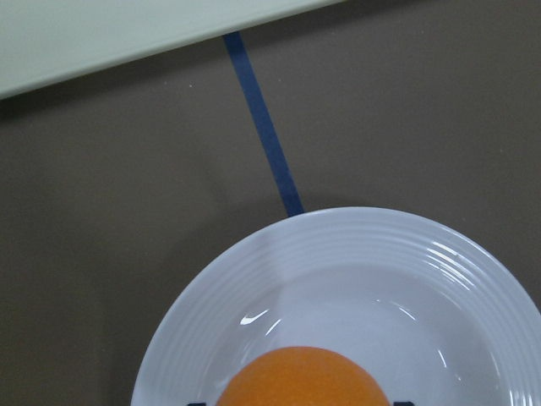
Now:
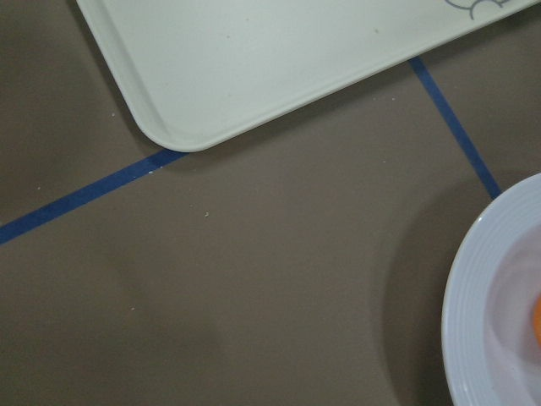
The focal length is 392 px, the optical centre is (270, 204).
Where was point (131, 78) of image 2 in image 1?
out of view
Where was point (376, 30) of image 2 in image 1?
out of view
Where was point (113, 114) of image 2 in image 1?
out of view
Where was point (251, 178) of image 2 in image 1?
out of view
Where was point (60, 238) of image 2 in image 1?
out of view
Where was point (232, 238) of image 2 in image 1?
out of view
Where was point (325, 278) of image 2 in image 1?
[32, 287]
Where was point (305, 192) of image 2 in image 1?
[24, 177]
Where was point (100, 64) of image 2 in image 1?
out of view
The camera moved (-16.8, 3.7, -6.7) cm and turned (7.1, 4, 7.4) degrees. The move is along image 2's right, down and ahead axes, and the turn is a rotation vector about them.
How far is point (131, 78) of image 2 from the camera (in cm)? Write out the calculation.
Same point in image 1: out of view, so can't triangulate
Estimated depth ≈ 25.3 cm
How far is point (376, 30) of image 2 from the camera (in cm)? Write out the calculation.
Same point in image 1: out of view, so can't triangulate
Estimated depth ≈ 28.9 cm
